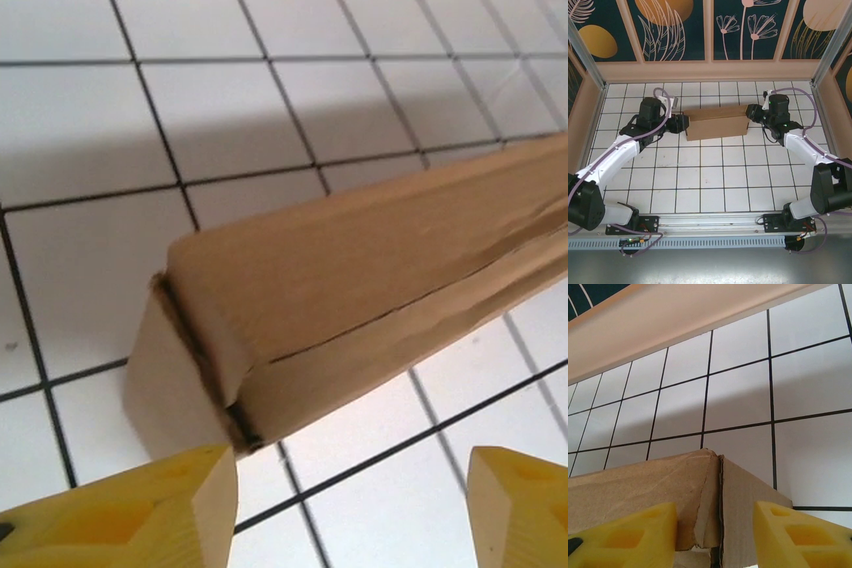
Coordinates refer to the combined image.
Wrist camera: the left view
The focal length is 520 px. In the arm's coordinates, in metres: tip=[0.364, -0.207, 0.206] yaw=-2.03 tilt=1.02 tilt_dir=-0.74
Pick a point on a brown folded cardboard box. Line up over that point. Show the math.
Brown folded cardboard box: at (425, 254)
Spot straight below the gripper: (183, 525)
Offset right in the picture ≈ 0.033 m
Offset up in the picture ≈ 0.066 m
Picture right, in the arm's axes = (cos(yaw), sin(yaw)) = (cos(-2.03), sin(-2.03)) = (-0.443, -0.896)
Picture up, in the arm's axes = (-sin(yaw), cos(yaw)) = (0.896, -0.443)
Move = offset right × picture right + offset up × picture up = 0.033 × (-0.443, -0.896) + 0.066 × (0.896, -0.443) = (0.045, -0.059) m
New position = tip + move = (0.364, -0.207) + (0.045, -0.059) = (0.409, -0.266) m
Length of the move = √(0.045² + (-0.059)²) = 0.074 m
Lined up to begin with (within 0.02 m)? 0.074 ≥ 0.02, so no
